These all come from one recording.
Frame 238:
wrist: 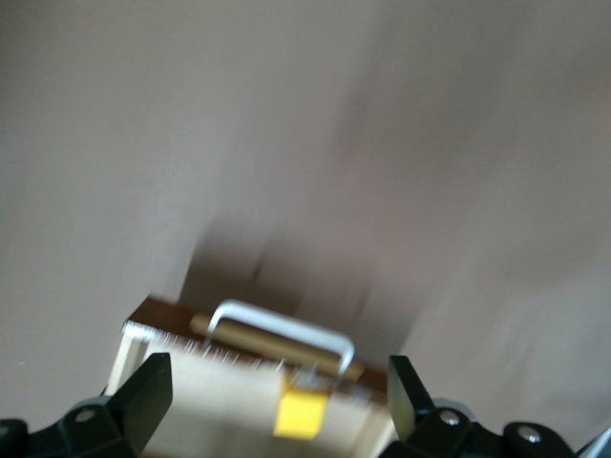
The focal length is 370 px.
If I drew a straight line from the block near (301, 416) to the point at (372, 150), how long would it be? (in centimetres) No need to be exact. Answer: Approx. 36 centimetres.
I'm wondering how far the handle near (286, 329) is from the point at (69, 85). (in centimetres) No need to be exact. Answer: Approx. 42 centimetres.
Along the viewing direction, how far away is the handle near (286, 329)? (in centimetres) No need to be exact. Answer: Approx. 43 centimetres.
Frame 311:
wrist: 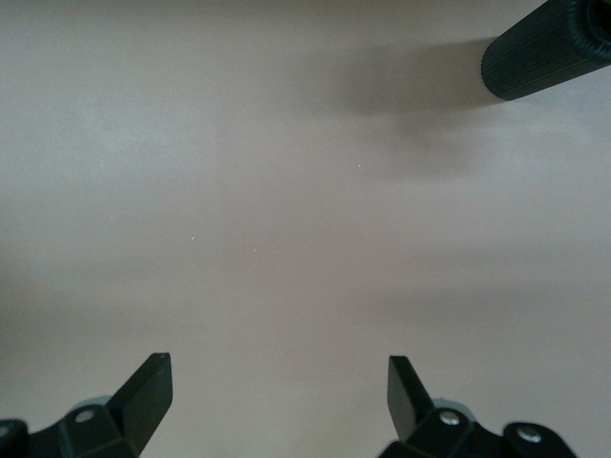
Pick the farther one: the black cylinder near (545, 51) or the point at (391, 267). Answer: The point at (391, 267).
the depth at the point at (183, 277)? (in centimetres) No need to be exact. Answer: Approx. 59 centimetres.
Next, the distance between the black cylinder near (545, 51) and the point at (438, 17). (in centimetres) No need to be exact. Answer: Approx. 19 centimetres.
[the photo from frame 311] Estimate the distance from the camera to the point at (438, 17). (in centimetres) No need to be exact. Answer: Approx. 54 centimetres.
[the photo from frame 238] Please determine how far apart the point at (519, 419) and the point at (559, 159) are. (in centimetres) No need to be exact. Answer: Approx. 45 centimetres.
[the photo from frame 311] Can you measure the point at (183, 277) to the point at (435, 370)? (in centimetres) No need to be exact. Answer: Approx. 45 centimetres.
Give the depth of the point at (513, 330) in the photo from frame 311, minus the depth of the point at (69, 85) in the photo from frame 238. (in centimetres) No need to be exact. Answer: 14 centimetres.
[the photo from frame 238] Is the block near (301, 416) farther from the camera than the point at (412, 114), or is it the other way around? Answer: The point at (412, 114).
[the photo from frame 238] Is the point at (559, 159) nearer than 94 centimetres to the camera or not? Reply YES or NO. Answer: YES.
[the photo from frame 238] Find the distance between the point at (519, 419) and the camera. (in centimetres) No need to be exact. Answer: Approx. 65 centimetres.
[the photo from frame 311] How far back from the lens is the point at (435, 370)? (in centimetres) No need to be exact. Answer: Approx. 62 centimetres.
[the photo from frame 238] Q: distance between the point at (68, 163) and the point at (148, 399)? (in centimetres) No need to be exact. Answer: Approx. 49 centimetres.
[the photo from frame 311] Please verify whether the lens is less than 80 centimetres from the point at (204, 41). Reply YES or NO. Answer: YES.
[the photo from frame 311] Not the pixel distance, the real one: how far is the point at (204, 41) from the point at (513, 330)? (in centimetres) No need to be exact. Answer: Approx. 67 centimetres.
